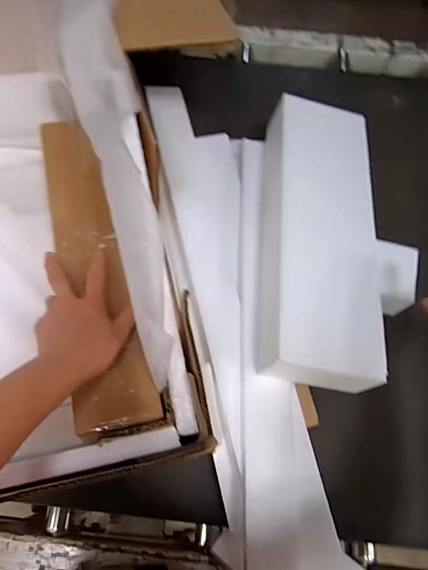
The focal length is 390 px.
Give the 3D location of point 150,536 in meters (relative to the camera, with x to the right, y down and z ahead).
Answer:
(-0.085, 0.342, 0.480)

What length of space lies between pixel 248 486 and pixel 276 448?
0.056m

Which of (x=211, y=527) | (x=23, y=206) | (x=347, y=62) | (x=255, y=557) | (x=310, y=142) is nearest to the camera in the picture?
(x=255, y=557)

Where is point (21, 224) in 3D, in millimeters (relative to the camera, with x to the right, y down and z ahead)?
(-273, -83, 538)

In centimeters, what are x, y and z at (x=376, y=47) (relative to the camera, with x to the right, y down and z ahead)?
(33.3, -48.6, 92.6)

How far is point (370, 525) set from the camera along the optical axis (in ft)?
1.764

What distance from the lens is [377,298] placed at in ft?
1.797

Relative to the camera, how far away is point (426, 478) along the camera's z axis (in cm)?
52.5

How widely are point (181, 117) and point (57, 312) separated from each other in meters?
0.478

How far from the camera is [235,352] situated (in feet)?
1.748

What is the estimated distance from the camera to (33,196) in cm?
56.8

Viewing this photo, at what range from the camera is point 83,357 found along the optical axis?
332 mm

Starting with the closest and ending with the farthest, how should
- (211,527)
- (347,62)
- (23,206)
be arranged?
(211,527)
(23,206)
(347,62)

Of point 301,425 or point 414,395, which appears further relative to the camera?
point 414,395

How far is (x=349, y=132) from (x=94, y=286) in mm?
500

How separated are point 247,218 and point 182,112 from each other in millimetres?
236

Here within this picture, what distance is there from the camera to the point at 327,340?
0.517m

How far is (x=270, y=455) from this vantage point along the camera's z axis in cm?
45.8

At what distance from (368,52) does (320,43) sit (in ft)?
0.338

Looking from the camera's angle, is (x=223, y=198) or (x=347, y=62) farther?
(x=347, y=62)

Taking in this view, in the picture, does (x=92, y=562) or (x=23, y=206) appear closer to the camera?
(x=92, y=562)

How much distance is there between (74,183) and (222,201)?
0.256 m

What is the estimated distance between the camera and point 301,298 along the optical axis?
0.542 meters
